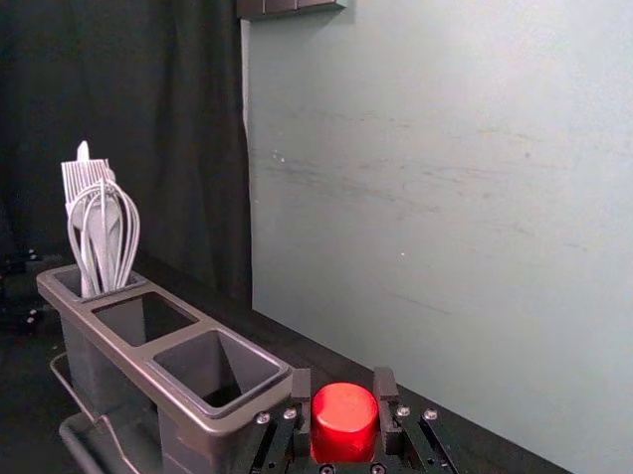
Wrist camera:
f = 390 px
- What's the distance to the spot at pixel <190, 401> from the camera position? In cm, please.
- 18.3 cm
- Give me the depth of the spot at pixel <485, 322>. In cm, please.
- 66.4 cm
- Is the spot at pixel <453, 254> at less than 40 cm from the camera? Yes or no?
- no
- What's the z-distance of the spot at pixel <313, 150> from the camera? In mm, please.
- 819 mm
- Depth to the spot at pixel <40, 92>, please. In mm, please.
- 700 mm
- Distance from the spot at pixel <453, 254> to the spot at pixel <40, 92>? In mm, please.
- 790 mm
